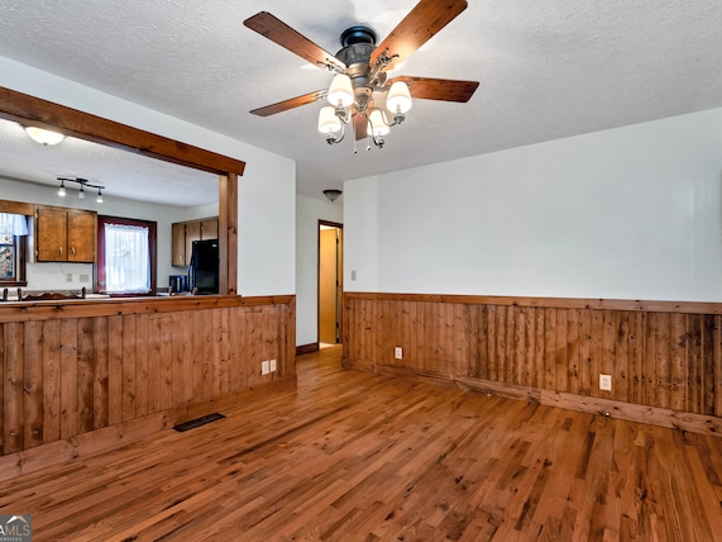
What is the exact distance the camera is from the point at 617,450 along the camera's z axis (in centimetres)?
260

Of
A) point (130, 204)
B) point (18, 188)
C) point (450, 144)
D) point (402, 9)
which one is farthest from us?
point (130, 204)

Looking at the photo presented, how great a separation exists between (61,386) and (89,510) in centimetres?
94

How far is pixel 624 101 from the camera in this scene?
277cm

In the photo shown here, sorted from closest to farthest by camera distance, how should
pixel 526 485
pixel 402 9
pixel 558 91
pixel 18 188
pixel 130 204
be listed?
pixel 402 9
pixel 526 485
pixel 558 91
pixel 18 188
pixel 130 204

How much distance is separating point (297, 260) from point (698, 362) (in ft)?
15.5

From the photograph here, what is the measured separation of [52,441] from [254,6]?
291 cm

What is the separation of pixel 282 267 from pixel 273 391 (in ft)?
4.33

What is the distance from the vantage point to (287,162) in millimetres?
4045

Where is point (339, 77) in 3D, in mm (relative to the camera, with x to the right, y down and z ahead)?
(-108, -948, 1777)

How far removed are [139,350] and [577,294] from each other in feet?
12.6

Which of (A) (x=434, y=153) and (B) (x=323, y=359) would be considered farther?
(B) (x=323, y=359)

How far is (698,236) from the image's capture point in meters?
2.96

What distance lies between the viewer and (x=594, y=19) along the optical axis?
1.87 metres

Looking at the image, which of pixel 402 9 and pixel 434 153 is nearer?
pixel 402 9

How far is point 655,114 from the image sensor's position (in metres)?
2.99

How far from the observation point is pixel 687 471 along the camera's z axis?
7.61 ft

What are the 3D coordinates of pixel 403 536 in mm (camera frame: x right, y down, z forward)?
(201, 1253, 1716)

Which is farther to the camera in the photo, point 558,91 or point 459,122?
point 459,122

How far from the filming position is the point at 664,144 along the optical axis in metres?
3.07

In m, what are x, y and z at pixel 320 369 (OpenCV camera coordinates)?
(-0.54, 1.30, 4.80)

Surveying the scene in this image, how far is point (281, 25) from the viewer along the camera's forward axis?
1485 mm

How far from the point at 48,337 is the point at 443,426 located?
2.95 meters
